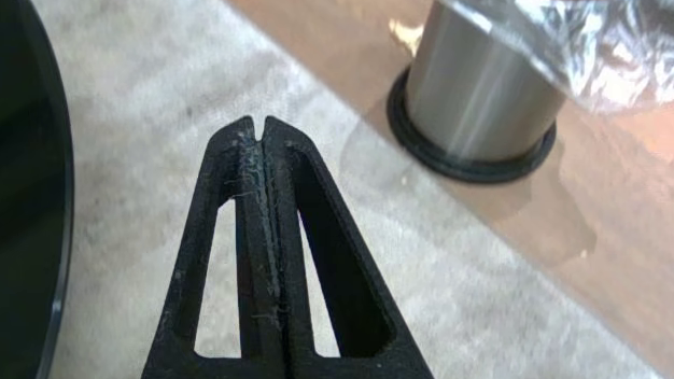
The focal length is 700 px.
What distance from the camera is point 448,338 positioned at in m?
0.87

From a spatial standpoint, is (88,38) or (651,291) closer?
(651,291)

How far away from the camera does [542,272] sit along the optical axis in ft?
3.10

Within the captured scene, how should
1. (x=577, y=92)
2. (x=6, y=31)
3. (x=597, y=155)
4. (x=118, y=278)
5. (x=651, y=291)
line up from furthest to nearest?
(x=597, y=155)
(x=651, y=291)
(x=118, y=278)
(x=577, y=92)
(x=6, y=31)

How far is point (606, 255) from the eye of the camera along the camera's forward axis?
0.97 m

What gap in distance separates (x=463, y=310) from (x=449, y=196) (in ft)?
0.54

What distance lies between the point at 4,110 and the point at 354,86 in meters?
0.71

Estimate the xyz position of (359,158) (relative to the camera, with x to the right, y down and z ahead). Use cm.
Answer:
(2.6, -4.2, 100.1)

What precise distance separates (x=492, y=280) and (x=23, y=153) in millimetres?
658

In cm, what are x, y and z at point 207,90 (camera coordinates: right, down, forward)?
(-19.5, -14.6, 103.4)

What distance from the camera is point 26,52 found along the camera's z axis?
0.45 meters

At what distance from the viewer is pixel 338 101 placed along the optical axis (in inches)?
41.56

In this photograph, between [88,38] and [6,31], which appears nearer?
[6,31]

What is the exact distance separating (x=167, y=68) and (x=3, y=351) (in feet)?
2.50

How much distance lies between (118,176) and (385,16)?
0.52m

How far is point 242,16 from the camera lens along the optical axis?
1.14 meters

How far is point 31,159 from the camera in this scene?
0.40 m

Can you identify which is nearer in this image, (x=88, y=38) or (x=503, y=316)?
(x=503, y=316)

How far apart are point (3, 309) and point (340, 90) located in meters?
0.77

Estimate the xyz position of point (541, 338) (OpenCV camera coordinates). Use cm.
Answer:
(23.4, 17.7, 89.2)

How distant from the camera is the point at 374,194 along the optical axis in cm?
97.2

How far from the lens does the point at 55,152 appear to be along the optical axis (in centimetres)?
40.5

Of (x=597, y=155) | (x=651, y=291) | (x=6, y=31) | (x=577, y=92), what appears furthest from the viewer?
(x=597, y=155)
